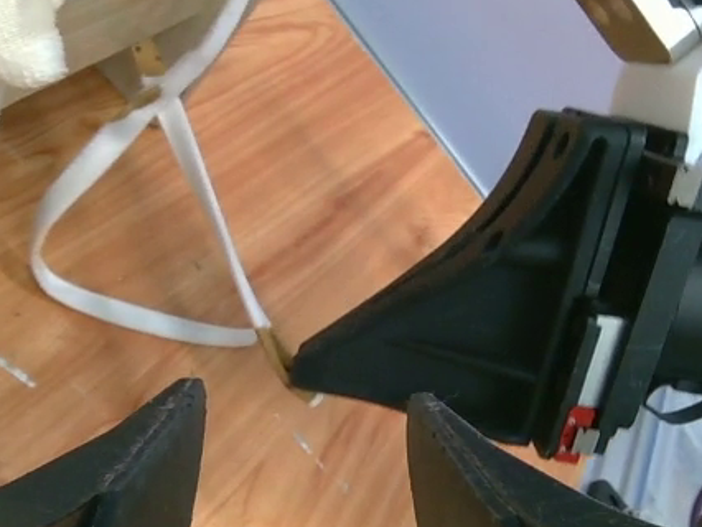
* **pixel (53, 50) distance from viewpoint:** 15.1 centimeters
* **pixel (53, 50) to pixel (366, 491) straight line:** 25.7 centimeters
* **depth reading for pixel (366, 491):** 32.8 centimeters
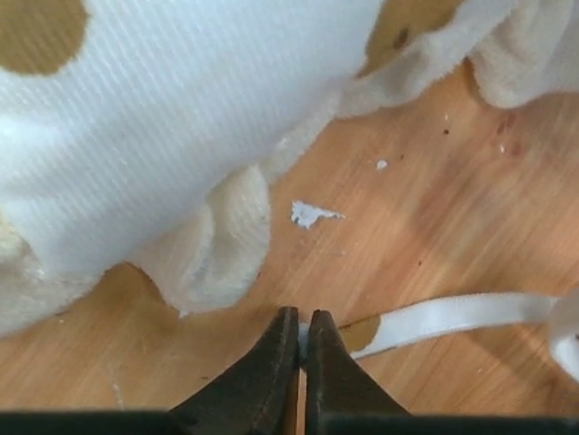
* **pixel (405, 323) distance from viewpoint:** 17.6 centimeters
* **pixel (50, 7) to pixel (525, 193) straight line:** 16.9 centimeters
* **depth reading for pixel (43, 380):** 13.1 centimeters
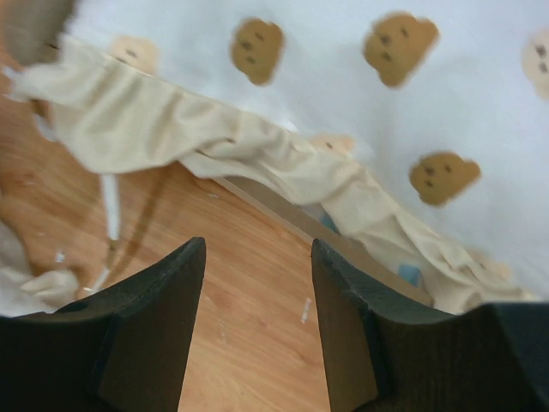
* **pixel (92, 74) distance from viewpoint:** 20.8 centimeters
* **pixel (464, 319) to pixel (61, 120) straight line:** 26.1 centimeters
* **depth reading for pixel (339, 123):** 20.5 centimeters
